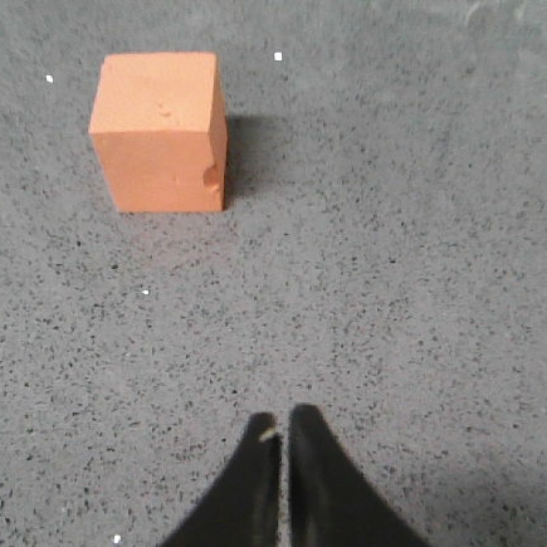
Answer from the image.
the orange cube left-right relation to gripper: Left.
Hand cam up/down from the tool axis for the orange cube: Up.
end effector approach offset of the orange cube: 8.4 inches.
